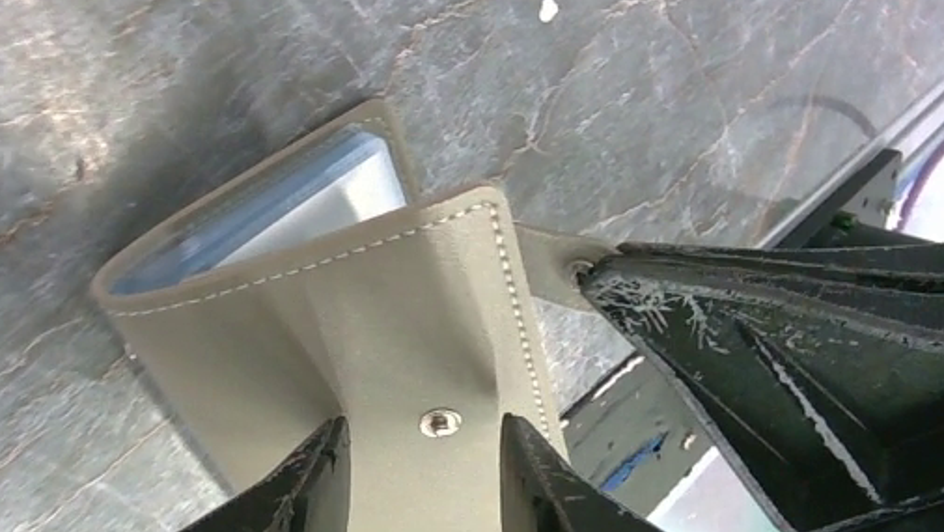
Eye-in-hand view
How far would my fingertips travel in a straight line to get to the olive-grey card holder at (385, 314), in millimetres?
31

